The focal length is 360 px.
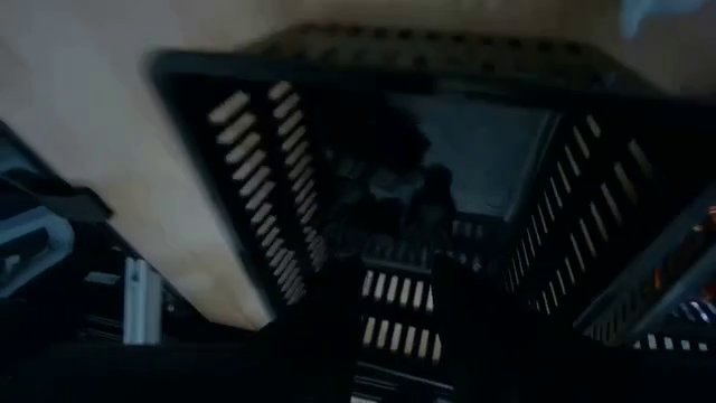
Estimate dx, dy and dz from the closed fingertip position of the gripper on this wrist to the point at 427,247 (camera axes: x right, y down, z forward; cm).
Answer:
(2.2, 0.3, 6.5)

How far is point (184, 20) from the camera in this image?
0.122 meters

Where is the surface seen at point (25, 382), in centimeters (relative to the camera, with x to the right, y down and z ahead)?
(-3.4, 1.8, 3.7)

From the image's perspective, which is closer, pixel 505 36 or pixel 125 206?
pixel 505 36

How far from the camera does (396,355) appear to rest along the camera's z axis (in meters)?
0.175

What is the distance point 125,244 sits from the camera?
0.277 metres

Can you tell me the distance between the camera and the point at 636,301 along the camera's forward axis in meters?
0.095

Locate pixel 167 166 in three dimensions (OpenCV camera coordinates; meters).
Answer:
(-0.099, -0.019, 0.186)

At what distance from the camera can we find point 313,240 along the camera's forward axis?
16.5 cm

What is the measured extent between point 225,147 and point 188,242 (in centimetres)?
17.6

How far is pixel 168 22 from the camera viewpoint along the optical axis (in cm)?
12.4

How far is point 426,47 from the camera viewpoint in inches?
3.49

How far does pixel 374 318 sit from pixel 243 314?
0.178 m

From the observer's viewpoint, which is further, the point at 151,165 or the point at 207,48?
the point at 151,165

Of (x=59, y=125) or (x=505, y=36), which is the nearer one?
(x=505, y=36)

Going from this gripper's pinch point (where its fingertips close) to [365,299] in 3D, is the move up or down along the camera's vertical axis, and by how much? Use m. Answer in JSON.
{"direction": "down", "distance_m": 0.031}

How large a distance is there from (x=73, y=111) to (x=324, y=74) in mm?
173

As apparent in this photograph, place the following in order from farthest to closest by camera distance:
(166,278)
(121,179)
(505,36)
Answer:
(166,278) → (121,179) → (505,36)

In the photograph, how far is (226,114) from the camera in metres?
0.089

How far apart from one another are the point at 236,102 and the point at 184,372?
0.071 m

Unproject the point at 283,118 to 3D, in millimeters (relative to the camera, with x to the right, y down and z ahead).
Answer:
(-24, -27, 115)

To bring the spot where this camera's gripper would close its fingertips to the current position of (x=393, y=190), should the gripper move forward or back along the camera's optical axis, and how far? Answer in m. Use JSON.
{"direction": "forward", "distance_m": 0.042}

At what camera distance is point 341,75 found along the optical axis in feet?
0.208

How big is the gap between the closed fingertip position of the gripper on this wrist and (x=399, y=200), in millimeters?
50

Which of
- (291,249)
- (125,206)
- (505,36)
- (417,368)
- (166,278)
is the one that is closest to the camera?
(505,36)

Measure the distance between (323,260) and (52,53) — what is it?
0.145 metres
